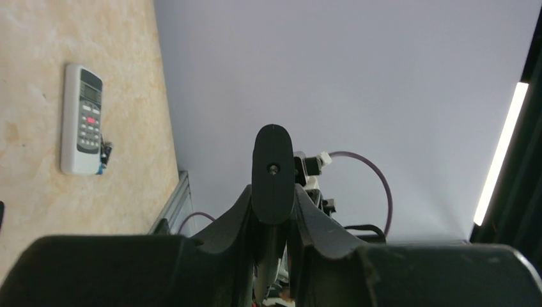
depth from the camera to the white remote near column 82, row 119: 33.1 cm
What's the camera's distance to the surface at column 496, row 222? 229.7 cm
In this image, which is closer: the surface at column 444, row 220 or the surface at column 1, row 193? the surface at column 1, row 193
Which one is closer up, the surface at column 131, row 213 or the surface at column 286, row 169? the surface at column 286, row 169
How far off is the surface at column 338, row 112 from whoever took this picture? 75.8 cm
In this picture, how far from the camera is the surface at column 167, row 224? 64.3 cm
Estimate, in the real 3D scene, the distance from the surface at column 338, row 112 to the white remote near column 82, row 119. 59.4 cm
